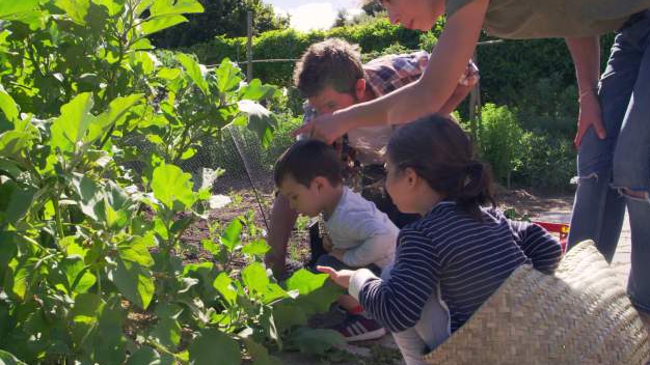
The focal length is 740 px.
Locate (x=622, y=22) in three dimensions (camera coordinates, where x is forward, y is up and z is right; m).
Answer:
(2.44, 0.53, 0.97)

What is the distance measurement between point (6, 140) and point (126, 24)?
68cm

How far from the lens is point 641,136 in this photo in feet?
7.35

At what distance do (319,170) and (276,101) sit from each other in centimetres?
681

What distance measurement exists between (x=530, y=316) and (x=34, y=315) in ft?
3.62

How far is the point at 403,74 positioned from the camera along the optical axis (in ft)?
10.8

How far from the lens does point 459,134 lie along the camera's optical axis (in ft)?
6.84

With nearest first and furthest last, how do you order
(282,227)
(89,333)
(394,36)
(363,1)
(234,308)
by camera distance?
(89,333), (234,308), (363,1), (282,227), (394,36)

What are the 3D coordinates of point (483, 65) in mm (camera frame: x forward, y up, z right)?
(12291, 1930, 2616)

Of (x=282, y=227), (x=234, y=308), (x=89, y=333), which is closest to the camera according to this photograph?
(x=89, y=333)

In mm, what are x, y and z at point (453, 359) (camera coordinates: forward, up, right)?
(1808, -430, 311)

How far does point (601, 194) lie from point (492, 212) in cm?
66

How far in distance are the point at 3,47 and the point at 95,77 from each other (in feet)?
0.87

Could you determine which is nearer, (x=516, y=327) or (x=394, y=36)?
(x=516, y=327)

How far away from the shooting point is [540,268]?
2080mm

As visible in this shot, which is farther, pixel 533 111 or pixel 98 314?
pixel 533 111

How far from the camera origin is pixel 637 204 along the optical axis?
2.34 m

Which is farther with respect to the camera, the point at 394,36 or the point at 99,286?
the point at 394,36

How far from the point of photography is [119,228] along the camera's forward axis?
1276 millimetres

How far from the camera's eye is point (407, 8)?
2403mm

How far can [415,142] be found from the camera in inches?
81.0

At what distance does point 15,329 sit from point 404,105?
1298 mm

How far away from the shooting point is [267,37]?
17.7 metres
